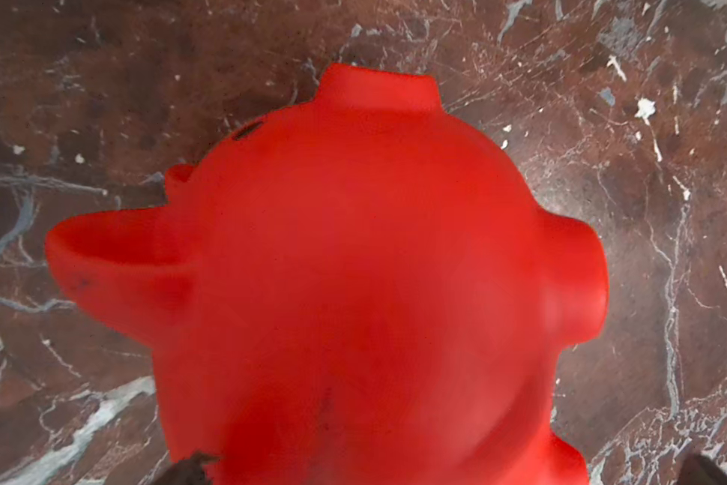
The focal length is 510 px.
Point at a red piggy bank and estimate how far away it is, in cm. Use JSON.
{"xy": [354, 292], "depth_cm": 8.9}
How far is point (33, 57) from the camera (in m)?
0.146
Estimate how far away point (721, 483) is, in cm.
8.5
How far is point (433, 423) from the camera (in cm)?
8.9
